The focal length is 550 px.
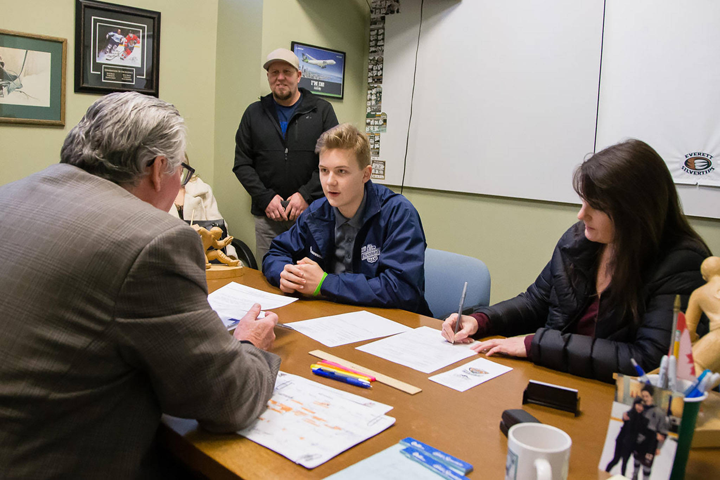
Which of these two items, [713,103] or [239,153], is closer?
[713,103]

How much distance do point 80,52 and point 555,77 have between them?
3059mm

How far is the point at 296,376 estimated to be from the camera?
4.02 ft

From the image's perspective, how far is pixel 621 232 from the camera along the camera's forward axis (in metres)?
1.45

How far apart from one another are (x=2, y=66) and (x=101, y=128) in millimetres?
3013

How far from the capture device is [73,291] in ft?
2.91

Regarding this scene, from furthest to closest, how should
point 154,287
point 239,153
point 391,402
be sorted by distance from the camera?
point 239,153 > point 391,402 > point 154,287

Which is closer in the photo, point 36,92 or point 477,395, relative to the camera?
point 477,395

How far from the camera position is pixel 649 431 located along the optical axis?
2.61 ft

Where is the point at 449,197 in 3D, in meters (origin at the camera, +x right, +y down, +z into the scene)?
(0.63, -0.30, 3.88)

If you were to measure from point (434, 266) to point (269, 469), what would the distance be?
1.45 m

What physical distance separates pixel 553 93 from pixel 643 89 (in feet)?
1.69

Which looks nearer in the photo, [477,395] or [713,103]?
[477,395]

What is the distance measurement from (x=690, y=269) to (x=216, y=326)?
1.16m

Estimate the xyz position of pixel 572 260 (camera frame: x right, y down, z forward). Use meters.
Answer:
(0.64, 0.06, 1.65)

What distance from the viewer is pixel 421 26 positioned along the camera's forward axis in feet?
13.0

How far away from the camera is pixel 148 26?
3.95 m

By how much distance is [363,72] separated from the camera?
4523 mm

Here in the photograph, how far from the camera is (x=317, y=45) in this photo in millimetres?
4207

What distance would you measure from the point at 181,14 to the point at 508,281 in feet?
10.1

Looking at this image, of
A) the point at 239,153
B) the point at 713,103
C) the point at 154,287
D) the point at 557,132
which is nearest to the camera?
the point at 154,287

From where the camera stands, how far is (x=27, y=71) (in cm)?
351

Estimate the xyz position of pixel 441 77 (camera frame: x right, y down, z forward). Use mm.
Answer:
(568, -1135, 3859)
